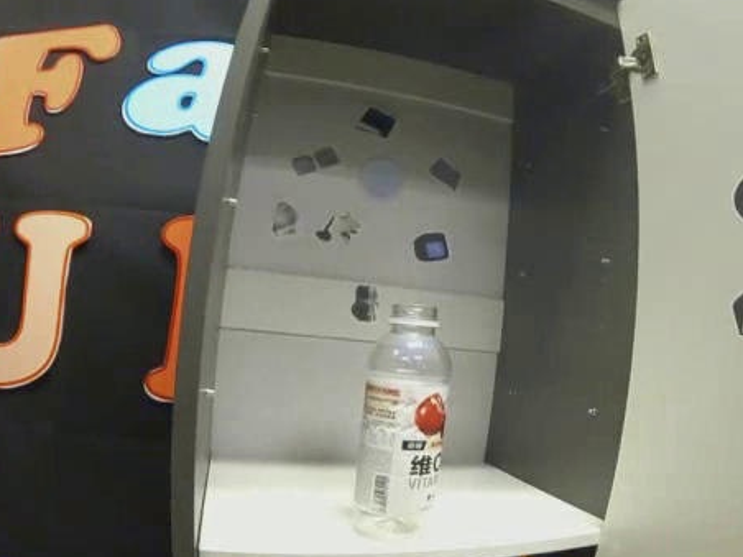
[INFO] width across the bottle: 6 cm
[INFO] camera range to the bottle: 39 cm
